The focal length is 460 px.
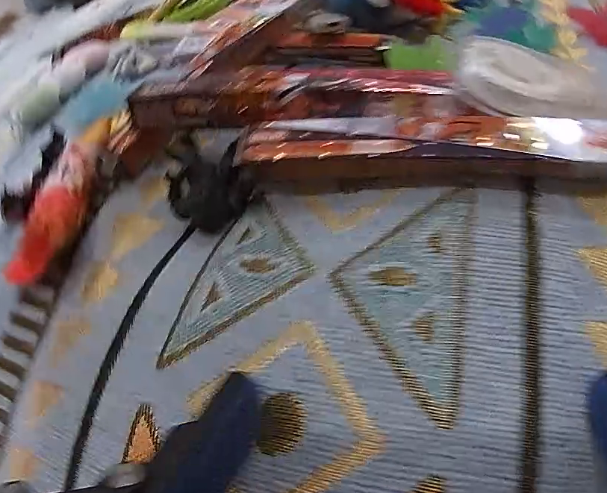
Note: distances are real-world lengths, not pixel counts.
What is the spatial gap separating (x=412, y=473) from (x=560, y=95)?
0.137 meters

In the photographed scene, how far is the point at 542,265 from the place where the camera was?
0.391 feet

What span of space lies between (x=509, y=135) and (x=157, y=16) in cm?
38.0

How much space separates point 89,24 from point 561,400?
2.342ft

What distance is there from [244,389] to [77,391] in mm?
75

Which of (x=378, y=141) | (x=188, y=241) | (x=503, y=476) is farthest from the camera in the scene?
(x=188, y=241)

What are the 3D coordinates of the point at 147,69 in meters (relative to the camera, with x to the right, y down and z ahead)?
(-0.126, -0.131, 0.322)

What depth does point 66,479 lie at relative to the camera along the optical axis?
4.65 inches

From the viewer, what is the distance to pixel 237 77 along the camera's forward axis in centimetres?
18.1

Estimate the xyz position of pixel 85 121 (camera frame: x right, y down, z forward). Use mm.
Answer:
(-159, -85, 293)

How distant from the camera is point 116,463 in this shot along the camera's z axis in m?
0.118

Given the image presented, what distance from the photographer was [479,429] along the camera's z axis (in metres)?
0.096

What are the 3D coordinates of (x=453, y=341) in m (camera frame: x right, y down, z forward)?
(0.038, 0.025, 0.113)

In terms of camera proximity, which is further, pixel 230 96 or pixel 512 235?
pixel 230 96

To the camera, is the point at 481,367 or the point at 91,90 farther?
the point at 91,90

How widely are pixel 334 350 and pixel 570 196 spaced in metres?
0.091

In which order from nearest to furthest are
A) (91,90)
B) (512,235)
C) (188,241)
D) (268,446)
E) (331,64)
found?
(268,446) < (512,235) < (188,241) < (331,64) < (91,90)

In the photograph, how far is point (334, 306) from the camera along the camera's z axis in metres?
0.132

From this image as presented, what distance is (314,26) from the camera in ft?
0.739

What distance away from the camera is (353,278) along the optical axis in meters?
0.137

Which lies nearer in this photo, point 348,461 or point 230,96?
point 348,461

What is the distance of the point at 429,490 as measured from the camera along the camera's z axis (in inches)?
3.57

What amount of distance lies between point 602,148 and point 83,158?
0.708 feet
